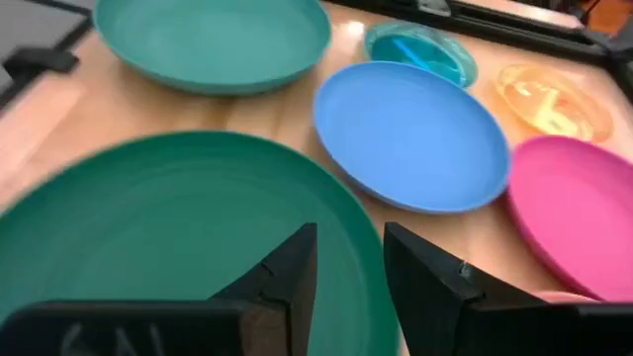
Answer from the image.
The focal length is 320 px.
Query: From fingertips to the pink plate near (570, 191), what's the distance? Answer in a sentence.
Result: The Euclidean distance from the gripper fingertips to the pink plate near (570, 191) is 0.326 metres.
Query: Before approaching the teal plate near (216, 45), how far must I move horizontally and vertically to be lined up? Answer in a sentence.
Result: You point straight at the teal plate near (216, 45) after moving 0.129 metres to the left and 0.071 metres up.
Query: Along the line the hand is pointing, how far ahead of the fingertips does the teal plate near (216, 45) lie? Answer in a sentence.
Result: The approach-axis offset between the TCP and the teal plate near (216, 45) is 0.298 metres.
